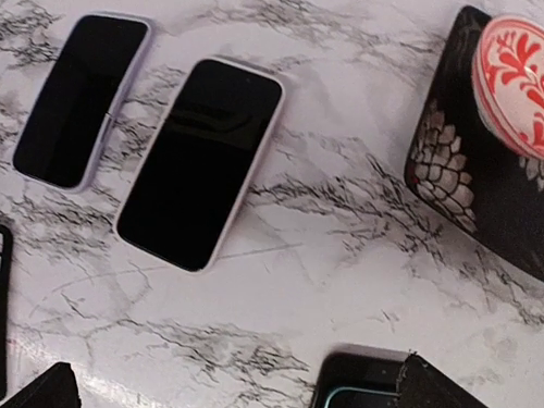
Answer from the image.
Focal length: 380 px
Please estimate the fingertips' distance from the phones at [201, 163]. Reply in plain English. -> 176 mm in a straight line.
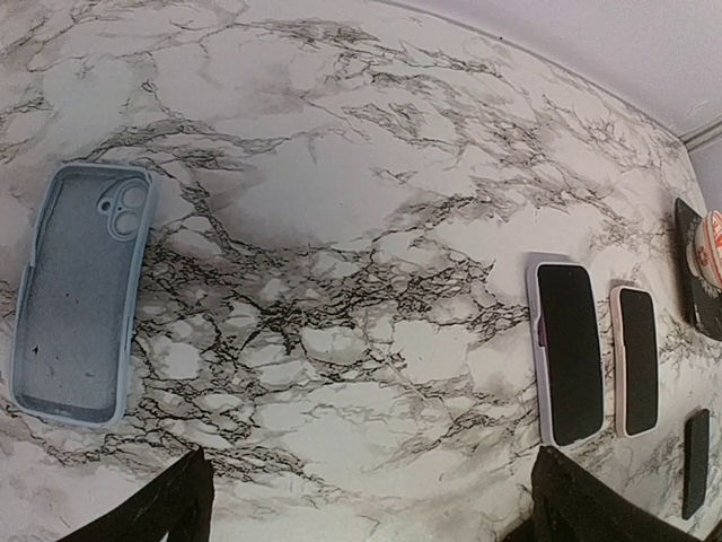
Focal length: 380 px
Please estimate the fingertips' distance from the phone case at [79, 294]. Reply in plain English. -> 190 mm in a straight line.
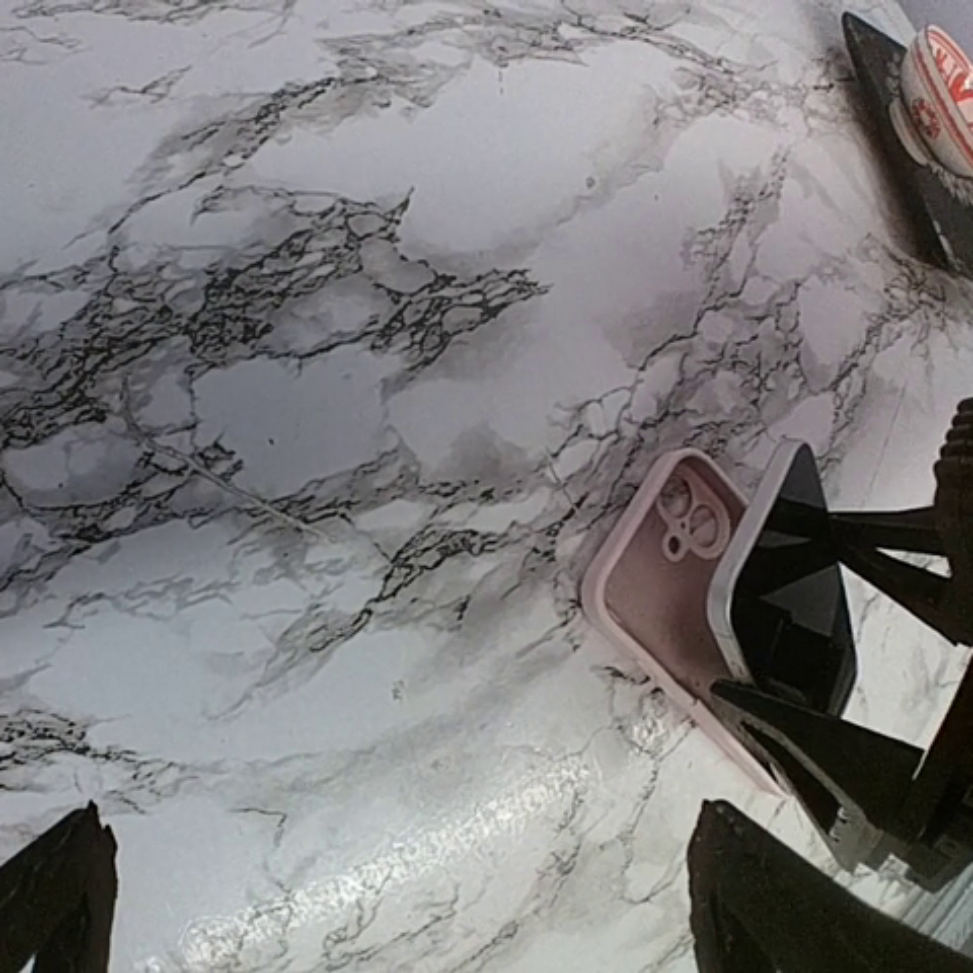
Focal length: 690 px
Please estimate the fingertips' distance from the pink case at [655, 576]. Reply in plain English. -> 165 mm in a straight line.
